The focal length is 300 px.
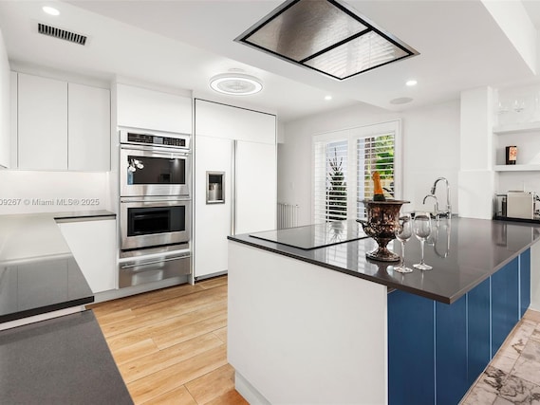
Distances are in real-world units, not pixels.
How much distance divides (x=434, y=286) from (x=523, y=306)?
2395mm

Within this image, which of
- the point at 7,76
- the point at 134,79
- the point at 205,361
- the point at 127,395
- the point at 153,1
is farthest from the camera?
the point at 134,79

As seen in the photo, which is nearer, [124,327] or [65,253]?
[65,253]

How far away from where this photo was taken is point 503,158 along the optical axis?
2.89 m

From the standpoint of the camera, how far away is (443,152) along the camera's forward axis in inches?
131

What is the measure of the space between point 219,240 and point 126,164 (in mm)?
1416

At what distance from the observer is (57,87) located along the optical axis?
123 inches

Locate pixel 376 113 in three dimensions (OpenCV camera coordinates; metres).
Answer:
(1.41, -1.18, 3.96)

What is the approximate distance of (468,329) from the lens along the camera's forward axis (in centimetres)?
160

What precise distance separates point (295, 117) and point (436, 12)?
344cm

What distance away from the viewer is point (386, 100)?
3.18m

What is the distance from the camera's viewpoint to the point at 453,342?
4.79 feet

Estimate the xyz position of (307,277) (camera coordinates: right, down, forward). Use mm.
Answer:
(170, 342, 1375)

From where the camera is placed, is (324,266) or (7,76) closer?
(324,266)

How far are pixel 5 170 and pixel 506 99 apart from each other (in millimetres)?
4985

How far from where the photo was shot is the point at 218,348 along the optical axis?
233cm

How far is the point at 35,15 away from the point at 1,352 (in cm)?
241

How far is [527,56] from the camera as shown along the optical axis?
2.26m

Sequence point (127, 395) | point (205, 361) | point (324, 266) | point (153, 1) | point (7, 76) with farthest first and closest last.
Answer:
point (7, 76) → point (205, 361) → point (153, 1) → point (324, 266) → point (127, 395)

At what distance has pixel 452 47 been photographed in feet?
6.51

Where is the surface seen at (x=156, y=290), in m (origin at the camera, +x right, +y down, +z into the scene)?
(-1.33, 1.03, 3.60)

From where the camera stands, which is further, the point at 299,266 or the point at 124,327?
the point at 124,327

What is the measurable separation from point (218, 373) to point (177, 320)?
3.08ft
